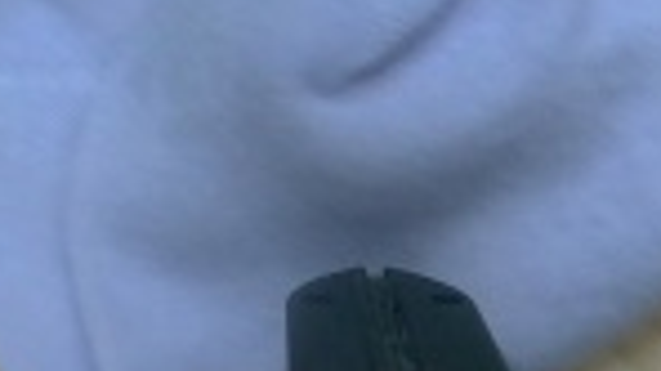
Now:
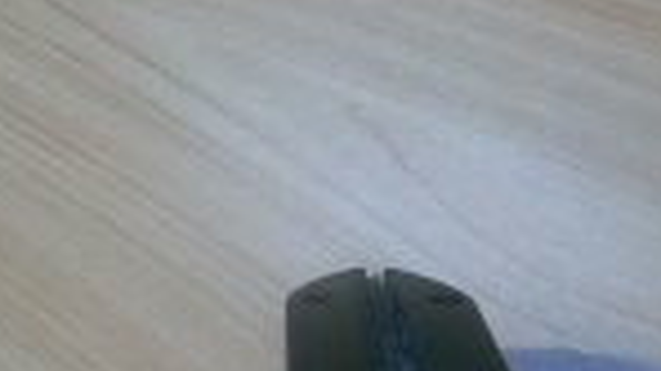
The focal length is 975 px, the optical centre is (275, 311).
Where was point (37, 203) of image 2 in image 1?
out of view
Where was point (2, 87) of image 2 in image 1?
out of view
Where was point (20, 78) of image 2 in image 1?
out of view
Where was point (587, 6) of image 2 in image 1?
out of view
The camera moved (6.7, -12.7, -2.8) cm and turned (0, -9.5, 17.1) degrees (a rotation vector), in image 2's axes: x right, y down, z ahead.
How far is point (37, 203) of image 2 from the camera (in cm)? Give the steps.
Match in image 1: out of view, so can't triangulate
Depth ≈ 21.0 cm
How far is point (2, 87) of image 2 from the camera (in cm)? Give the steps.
Match in image 1: out of view, so can't triangulate
Depth ≈ 22.6 cm
